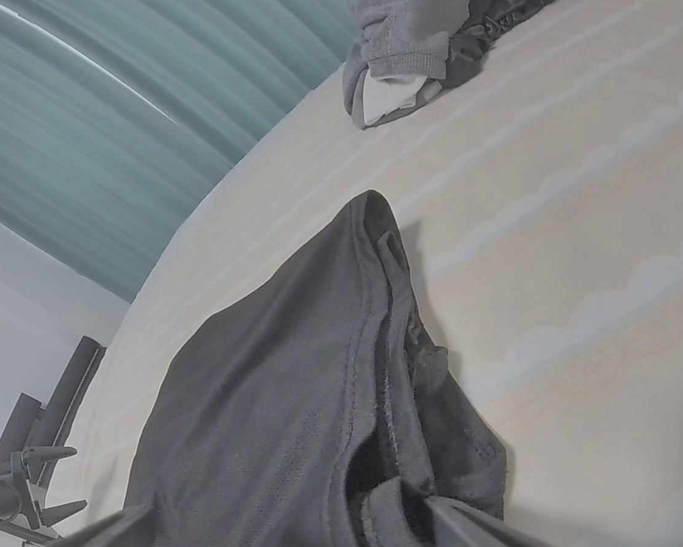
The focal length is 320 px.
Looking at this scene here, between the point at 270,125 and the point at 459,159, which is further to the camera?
the point at 270,125

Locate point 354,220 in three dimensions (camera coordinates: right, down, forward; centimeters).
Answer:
(0.8, -3.1, 19.0)

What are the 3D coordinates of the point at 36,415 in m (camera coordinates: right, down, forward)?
(-2.066, 0.865, 1.378)

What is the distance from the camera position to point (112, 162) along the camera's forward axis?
159.9 centimetres

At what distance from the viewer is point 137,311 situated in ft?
2.982

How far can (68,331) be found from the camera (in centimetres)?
188.2

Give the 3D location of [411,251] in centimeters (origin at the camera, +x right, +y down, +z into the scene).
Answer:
(4.4, -1.4, 20.4)

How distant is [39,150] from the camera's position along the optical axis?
1440 millimetres

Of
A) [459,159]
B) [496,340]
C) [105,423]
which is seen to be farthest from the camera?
[105,423]

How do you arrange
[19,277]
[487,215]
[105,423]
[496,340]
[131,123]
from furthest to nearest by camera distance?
[19,277]
[131,123]
[105,423]
[487,215]
[496,340]

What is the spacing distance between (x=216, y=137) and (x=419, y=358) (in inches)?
70.45

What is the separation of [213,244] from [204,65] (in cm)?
126.1

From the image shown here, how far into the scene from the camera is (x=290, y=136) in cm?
80.1

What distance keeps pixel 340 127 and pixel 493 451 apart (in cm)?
50.6

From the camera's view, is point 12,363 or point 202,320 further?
point 12,363

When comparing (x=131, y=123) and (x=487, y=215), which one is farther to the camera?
(x=131, y=123)

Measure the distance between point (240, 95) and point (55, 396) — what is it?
227.6 cm

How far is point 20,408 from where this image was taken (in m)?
1.303

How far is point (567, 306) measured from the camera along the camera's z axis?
0.118 metres

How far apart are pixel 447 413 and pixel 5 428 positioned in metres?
2.597

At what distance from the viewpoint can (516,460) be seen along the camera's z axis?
0.302 feet

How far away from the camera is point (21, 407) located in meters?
1.310

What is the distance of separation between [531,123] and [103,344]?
2.760 m
